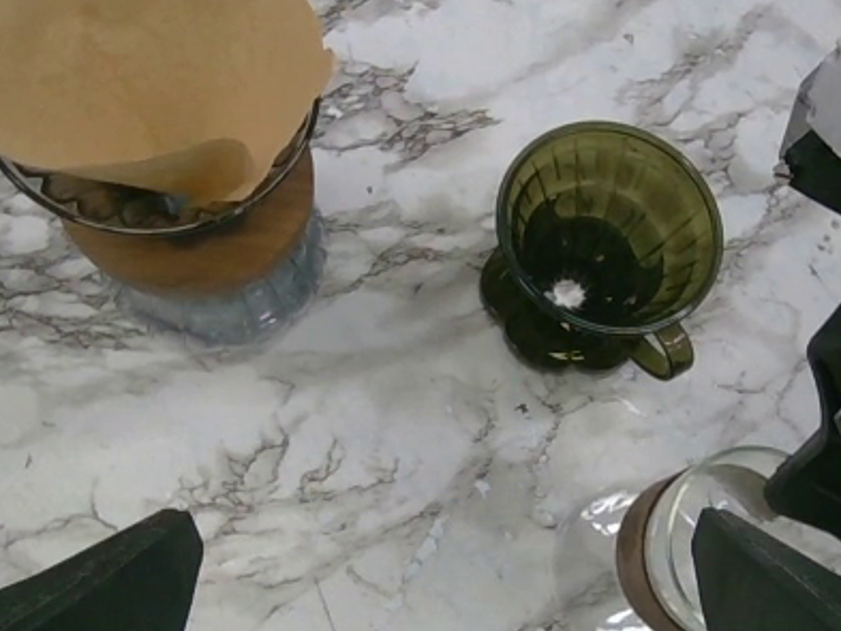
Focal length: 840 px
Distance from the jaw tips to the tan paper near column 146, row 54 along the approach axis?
Around 18.8 cm.

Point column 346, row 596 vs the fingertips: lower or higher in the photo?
Lower.

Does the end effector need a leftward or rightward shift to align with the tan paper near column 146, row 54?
Left.

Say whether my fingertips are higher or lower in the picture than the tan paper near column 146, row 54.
Lower.

